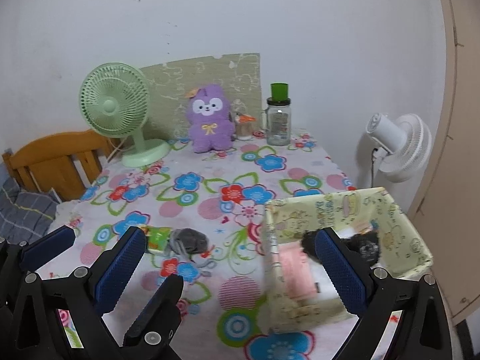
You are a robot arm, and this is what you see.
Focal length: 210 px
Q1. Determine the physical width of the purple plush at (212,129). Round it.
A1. Roughly 0.13 m.

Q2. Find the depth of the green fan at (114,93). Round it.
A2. Roughly 0.43 m.

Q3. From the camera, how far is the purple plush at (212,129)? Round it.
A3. Roughly 0.59 m.

